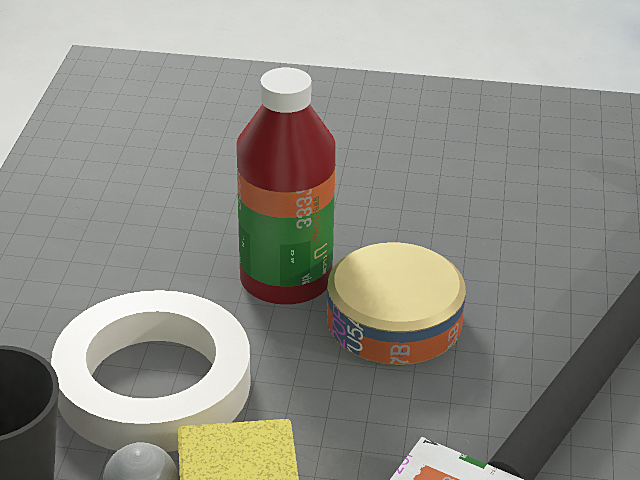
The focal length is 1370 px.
Pick the nearer of point (x=22, y=451) and the bottle seen at (x=285, y=193). Answer: Point (x=22, y=451).
In this picture, how far from the camera is the can seen at (x=395, y=303)? Answer: 825 mm.
Please compute the straight-line distance between the bottle seen at (x=285, y=193) and point (x=574, y=385). Answer: 204 mm.
What distance separates point (x=329, y=185) from the camera? Answer: 840 mm.
What's the range from the camera to point (x=585, y=360)? Answer: 802 mm.
Point (x=285, y=113) — depth? Answer: 810 mm.
From the camera, how far is point (x=574, y=385)? Answer: 785 mm.
